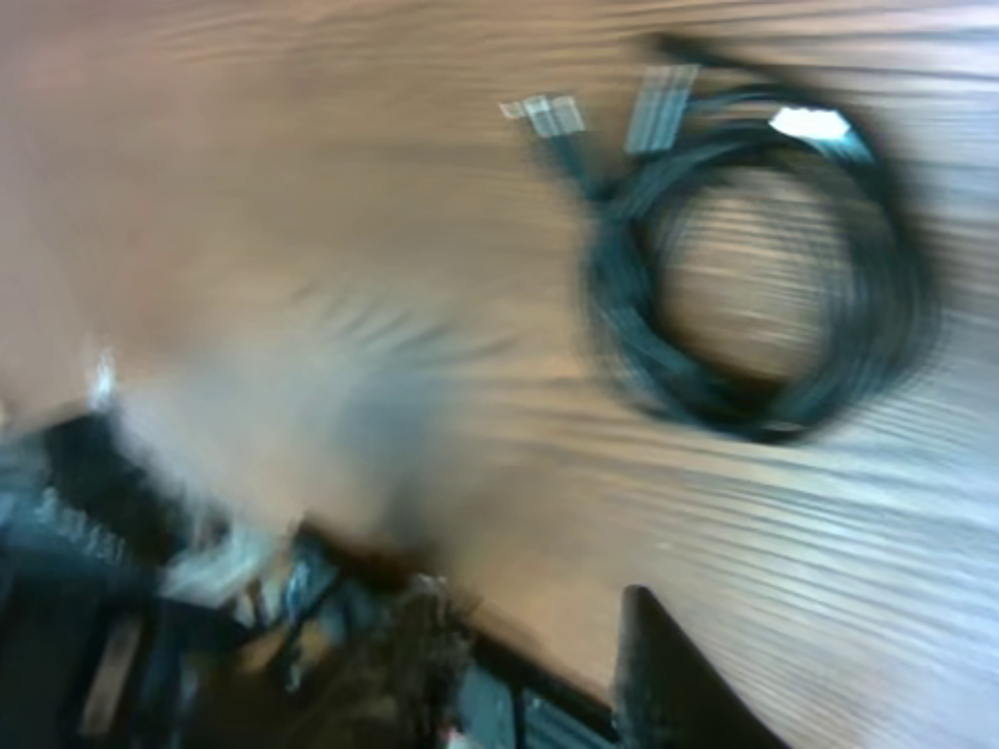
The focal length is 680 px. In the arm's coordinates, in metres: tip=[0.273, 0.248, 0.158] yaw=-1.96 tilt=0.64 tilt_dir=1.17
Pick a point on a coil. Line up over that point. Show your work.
Coil: at (760, 292)
Going straight down, the gripper lands at: (861, 309)
Offset right in the picture ≈ -0.035 m
Offset up in the picture ≈ -0.002 m
Picture right, in the arm's axes = (cos(yaw), sin(yaw)) = (cos(-1.96), sin(-1.96)) = (-0.379, -0.925)
Picture up, in the arm's axes = (-sin(yaw), cos(yaw)) = (0.925, -0.379)
Move = offset right × picture right + offset up × picture up = -0.035 × (-0.379, -0.925) + (-0.002) × (0.925, -0.379) = (0.011, 0.033) m
New position = tip + move = (0.273, 0.248) + (0.011, 0.033) = (0.284, 0.281) m
Length of the move = √(0.011² + 0.033²) = 0.035 m
Lined up before the move (within 0.02 m)? 0.035 ≥ 0.02, so no
